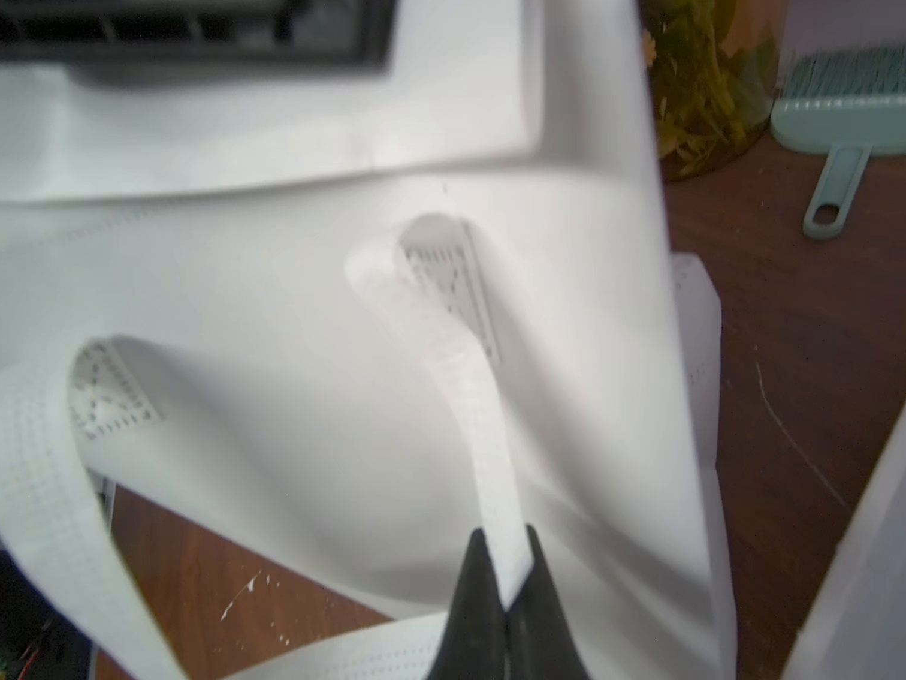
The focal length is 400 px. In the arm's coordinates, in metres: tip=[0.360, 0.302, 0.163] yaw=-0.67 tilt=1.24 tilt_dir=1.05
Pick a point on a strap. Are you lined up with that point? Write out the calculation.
Strap: at (30, 411)
Where the gripper would land if it went straight down: (607, 641)
Offset right in the image ≈ -0.085 m
Offset up in the image ≈ 0.020 m
Image right, in the arm's axes = (cos(yaw), sin(yaw)) = (cos(-0.67), sin(-0.67)) = (0.784, -0.621)
Image up, in the arm's axes = (-sin(yaw), cos(yaw)) = (0.621, 0.784)
Move = offset right × image right + offset up × image up = -0.085 × (0.784, -0.621) + 0.020 × (0.621, 0.784) = (-0.054, 0.068) m
Target = tip + move = (0.360, 0.302) + (-0.054, 0.068) = (0.306, 0.370) m
Distance to move = √((-0.054)² + 0.068²) = 0.087 m
Lined up (within 0.02 m)? 0.087 ≥ 0.02, so no
